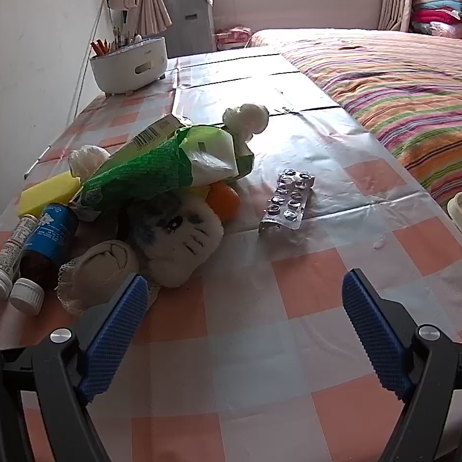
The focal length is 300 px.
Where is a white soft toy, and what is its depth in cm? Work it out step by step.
Pixel: (249, 119)
Edge pixels: (239, 106), (256, 133)
Span in the image = √((256 − 239)² + (133 − 106)²) = 32 px
Physical span ≈ 3.5 cm
Depth = focal length × physical span ÷ span in the image = 300 × 3.5 ÷ 32 = 32.8 cm
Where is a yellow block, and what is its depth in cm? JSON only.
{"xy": [59, 187], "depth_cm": 31.4}
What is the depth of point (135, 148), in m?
0.298
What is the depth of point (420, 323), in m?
0.171
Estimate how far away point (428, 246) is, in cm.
22.4
